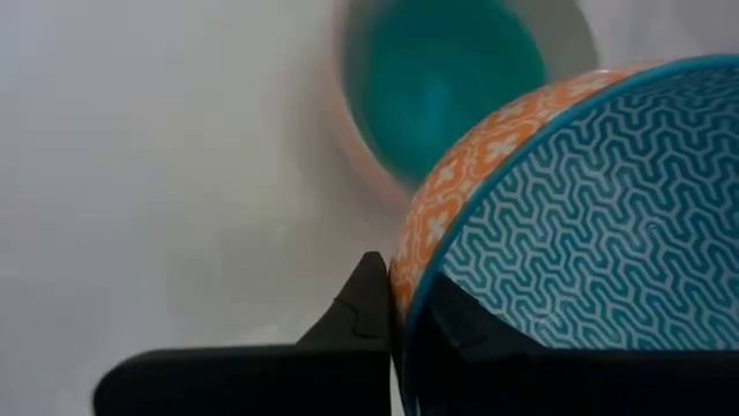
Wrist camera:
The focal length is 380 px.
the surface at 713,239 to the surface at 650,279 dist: 2.4 cm
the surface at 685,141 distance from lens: 11.9 cm
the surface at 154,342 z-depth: 21.1 cm
